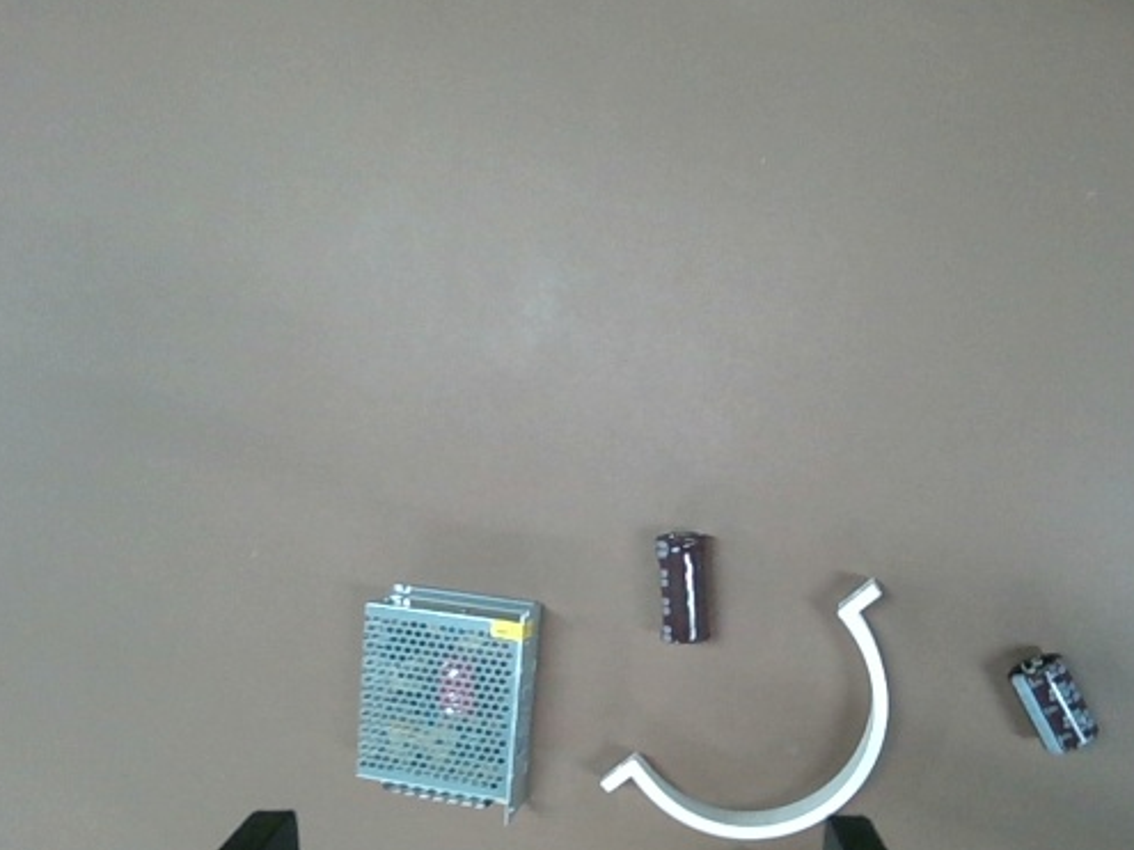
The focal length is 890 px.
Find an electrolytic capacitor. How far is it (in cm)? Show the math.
Pixel: (681, 589)
Edges: (682, 532), (682, 642)
Span in the image = 642 − 532 = 110 px
Real span ≈ 6.3 cm
Distance from the camera = focal length × real span / span in the image = 890 × 6.3 / 110 = 51.0 cm
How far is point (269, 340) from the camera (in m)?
0.570
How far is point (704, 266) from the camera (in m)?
0.513
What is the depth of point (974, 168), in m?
0.480
